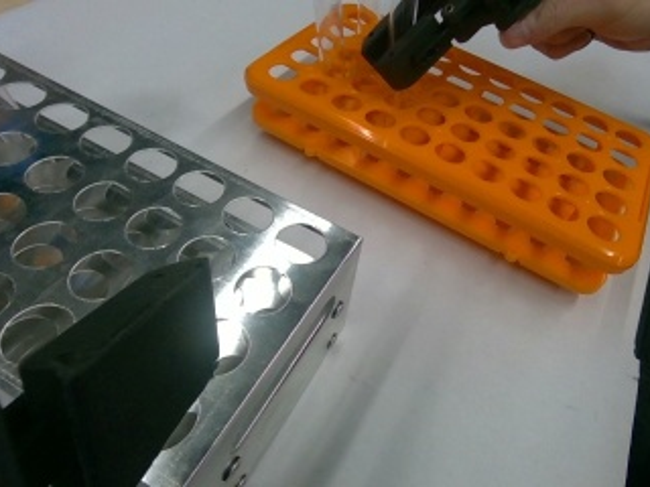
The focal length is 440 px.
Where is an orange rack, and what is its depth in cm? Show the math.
Location: (488, 151)
Opposite edges: (272, 50), (645, 229)
Size in pixels = √((645 - 272)² + (229 - 50)²) = 414 px
Actual size ≈ 24.2 cm
Distance = focal length × actual size / size in pixels = 440 × 24.2 / 414 = 25.7 cm
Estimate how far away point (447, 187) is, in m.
0.238
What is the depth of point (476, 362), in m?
0.227
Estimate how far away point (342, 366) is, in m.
0.214
